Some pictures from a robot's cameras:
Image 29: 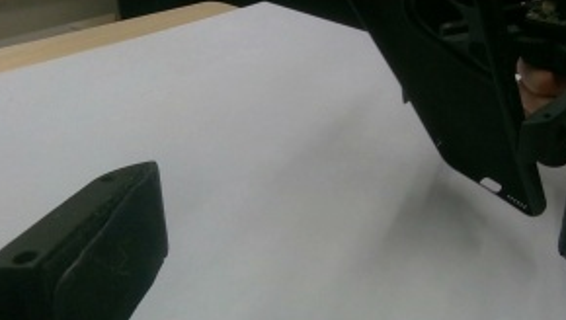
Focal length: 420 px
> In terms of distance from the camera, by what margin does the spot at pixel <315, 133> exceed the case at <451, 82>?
14.8 centimeters more distance.
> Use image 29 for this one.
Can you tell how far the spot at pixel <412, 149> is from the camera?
About 34.1 centimeters.
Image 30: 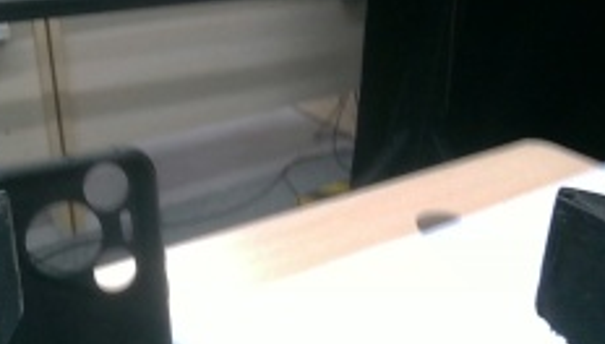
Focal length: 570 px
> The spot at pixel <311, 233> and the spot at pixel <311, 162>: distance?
About 168.5 centimeters, straight-line.
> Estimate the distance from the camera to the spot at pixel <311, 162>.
Somewhere near 218.1 centimeters.
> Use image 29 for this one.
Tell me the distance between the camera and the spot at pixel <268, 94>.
I'd estimate 39.6 centimeters.
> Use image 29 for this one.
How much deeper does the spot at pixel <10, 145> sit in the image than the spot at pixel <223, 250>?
Depth difference is 6.1 centimeters.
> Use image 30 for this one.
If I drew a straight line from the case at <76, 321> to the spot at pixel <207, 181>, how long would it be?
It comes to 178.3 centimeters.
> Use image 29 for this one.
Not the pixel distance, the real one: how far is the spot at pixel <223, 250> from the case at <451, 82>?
Roughly 14.8 centimeters.
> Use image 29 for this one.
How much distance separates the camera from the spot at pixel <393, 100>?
The depth is 41.4 centimeters.
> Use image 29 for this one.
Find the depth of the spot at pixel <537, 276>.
Estimated at 23.9 centimeters.
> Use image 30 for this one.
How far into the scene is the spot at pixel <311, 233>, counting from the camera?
Its depth is about 49.9 centimeters.
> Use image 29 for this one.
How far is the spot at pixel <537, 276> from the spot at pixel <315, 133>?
My estimate is 18.8 centimeters.
